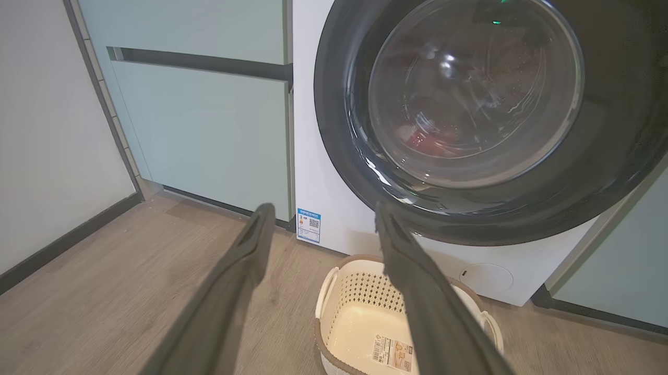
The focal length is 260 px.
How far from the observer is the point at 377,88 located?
18.22 inches

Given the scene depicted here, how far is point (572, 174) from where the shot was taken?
37.8 centimetres

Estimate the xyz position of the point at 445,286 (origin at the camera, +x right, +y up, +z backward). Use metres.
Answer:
(0.029, -0.028, -0.066)

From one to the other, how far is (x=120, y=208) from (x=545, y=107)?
1.222 m

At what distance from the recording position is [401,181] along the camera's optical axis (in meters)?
0.511

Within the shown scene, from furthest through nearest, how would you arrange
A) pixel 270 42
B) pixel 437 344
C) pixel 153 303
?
pixel 153 303, pixel 270 42, pixel 437 344

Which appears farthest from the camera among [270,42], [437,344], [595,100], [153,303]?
[153,303]

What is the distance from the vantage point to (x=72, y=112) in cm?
68.8

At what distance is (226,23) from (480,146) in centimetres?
52.8

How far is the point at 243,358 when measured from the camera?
0.515 meters

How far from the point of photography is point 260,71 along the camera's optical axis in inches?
20.53

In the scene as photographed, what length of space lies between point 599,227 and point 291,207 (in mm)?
660

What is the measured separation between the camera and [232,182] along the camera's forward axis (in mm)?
732

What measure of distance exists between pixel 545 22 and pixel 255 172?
2.054 ft

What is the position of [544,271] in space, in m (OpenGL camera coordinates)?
(0.446, -0.197, -0.525)

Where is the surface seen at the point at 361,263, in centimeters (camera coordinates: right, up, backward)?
(6.4, -18.5, -55.8)

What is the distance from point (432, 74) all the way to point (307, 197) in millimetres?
391

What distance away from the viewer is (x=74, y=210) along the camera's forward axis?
30.13 inches

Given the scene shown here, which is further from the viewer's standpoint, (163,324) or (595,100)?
(163,324)

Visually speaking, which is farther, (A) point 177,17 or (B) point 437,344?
(A) point 177,17

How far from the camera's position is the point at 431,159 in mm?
499

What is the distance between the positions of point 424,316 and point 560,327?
81.0 centimetres

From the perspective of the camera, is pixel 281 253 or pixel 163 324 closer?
pixel 163 324
